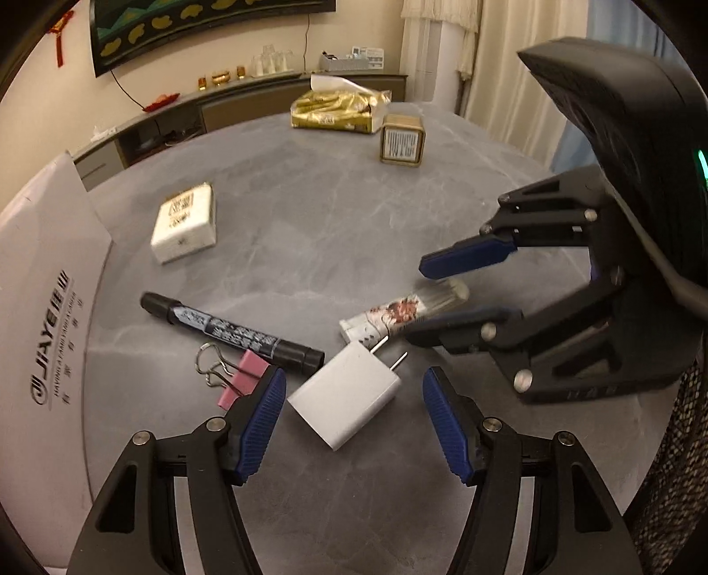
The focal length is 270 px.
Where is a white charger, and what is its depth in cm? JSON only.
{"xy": [348, 392], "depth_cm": 10.9}
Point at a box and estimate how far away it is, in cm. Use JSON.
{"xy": [185, 226], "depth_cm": 16.9}
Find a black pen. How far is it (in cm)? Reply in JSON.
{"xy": [286, 354], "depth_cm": 12.8}
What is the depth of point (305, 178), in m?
0.249
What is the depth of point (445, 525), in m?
0.088
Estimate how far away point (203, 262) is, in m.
0.181
